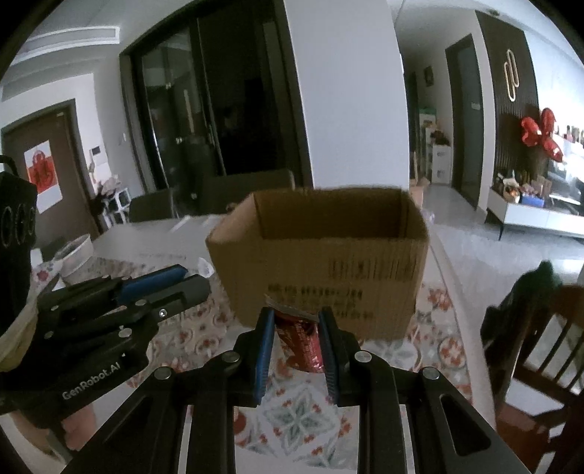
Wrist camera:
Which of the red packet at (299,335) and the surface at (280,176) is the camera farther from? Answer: The surface at (280,176)
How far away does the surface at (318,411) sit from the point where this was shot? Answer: ~190 mm
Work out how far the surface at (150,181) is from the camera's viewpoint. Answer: ~1803 mm
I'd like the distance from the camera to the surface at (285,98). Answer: ~1282 mm
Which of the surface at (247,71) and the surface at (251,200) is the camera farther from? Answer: The surface at (247,71)
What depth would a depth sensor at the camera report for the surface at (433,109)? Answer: ~2886 mm
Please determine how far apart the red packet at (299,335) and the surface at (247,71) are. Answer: ~1726 mm
